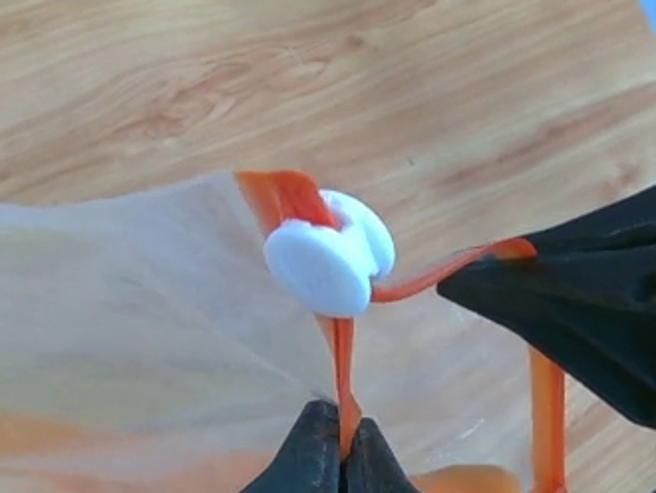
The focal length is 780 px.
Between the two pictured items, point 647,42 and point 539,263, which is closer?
point 539,263

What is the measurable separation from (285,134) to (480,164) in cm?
14.1

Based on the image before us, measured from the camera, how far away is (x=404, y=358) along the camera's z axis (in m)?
0.48

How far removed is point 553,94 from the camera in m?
0.59

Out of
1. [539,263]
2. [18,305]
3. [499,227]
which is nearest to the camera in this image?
[539,263]

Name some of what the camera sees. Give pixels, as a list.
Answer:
- white slider (330, 255)
- red strip (555, 424)

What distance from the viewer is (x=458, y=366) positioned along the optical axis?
1.617 ft

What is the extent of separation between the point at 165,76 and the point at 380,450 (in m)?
0.40

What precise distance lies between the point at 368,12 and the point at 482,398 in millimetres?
270

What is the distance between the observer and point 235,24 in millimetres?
505

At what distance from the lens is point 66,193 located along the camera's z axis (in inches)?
17.18

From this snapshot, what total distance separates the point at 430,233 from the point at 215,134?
15.1cm

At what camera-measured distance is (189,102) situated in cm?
47.9

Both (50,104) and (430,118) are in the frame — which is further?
(430,118)

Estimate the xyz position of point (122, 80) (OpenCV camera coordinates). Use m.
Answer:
(-0.120, -0.096, 0.468)

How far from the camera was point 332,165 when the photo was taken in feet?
1.65

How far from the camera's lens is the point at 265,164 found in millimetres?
485

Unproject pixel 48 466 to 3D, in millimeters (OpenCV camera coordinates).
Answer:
(-143, 112, 390)
